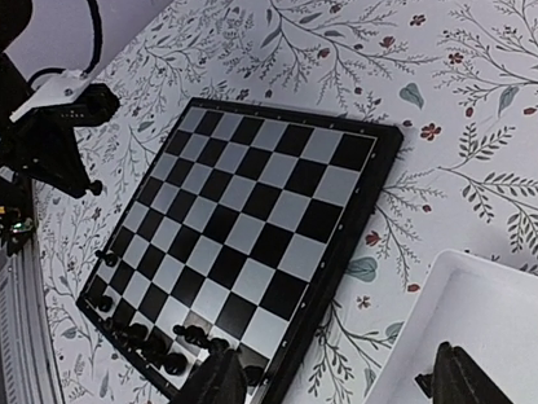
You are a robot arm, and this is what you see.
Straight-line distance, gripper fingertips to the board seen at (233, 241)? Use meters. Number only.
0.284
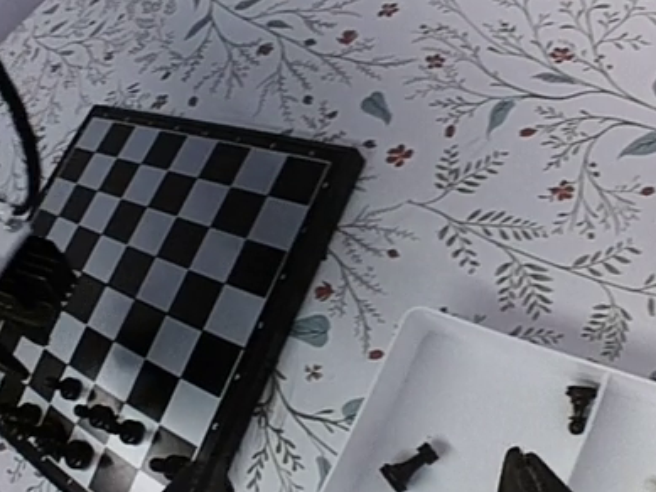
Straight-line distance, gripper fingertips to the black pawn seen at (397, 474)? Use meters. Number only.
0.190
